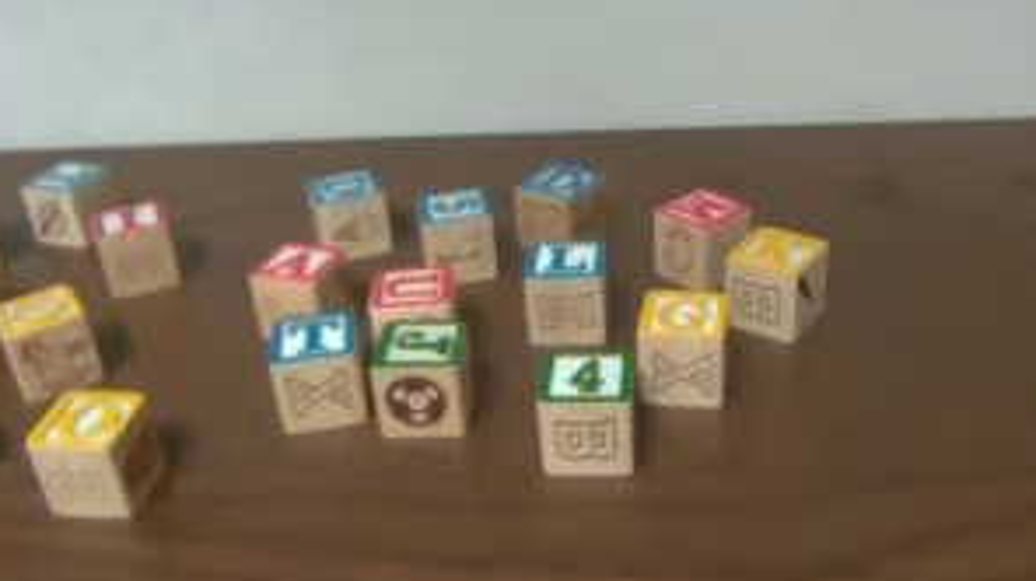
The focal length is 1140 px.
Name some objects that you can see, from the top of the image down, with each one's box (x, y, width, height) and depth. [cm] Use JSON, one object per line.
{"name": "wooden alphabet block", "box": [21, 161, 95, 87], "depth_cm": 52.5}
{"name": "wooden alphabet block", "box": [518, 161, 88, 87], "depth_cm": 48.5}
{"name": "wooden alphabet block", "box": [308, 168, 84, 91], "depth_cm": 49.8}
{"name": "wooden alphabet block", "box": [654, 189, 98, 101], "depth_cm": 45.8}
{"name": "wooden alphabet block", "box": [416, 189, 81, 95], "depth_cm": 47.6}
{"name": "wooden alphabet block", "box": [94, 200, 88, 98], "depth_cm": 48.5}
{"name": "wooden alphabet block", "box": [728, 228, 102, 115], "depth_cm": 42.6}
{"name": "wooden alphabet block", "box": [525, 242, 84, 104], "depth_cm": 42.8}
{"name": "wooden alphabet block", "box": [371, 318, 101, 120], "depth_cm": 38.6}
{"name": "wooden alphabet block", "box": [539, 354, 98, 122], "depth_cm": 36.2}
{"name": "wooden alphabet block", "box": [28, 388, 136, 130], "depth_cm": 35.5}

